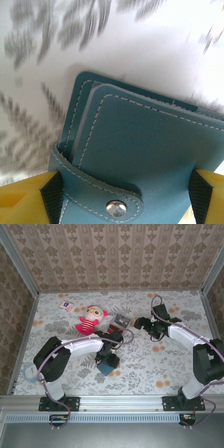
<question>quick q: point <190, 21> farther from cam than point <0, 126>?
Options: Yes | No</question>
<answer>No</answer>
<question>please estimate depth for the card holder at <149, 149>
Options: 3.1 inches | 6.0 inches | 1.6 inches | 0.8 inches</question>
<answer>3.1 inches</answer>
<question>Range to point <6, 92>?
Options: 0.9 inches | 1.7 inches | 3.3 inches</question>
<answer>3.3 inches</answer>
<question>At what distance from the camera does point <5, 77> appear?
Options: 3.2 inches | 1.7 inches</question>
<answer>3.2 inches</answer>
<question>How far does the card holder at <149, 149> sit from point <201, 25>?
Options: 0.5 inches | 1.0 inches | 4.7 inches | 2.2 inches</question>
<answer>2.2 inches</answer>
